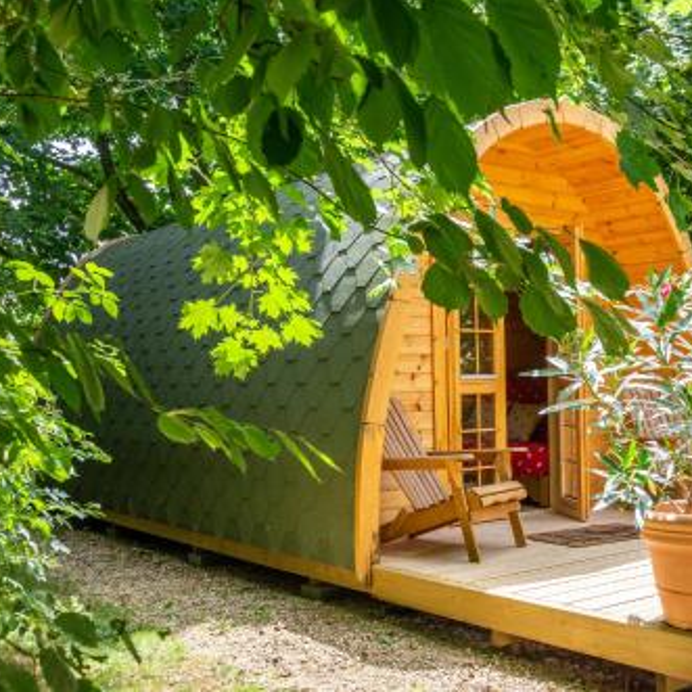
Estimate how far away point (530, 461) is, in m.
8.453
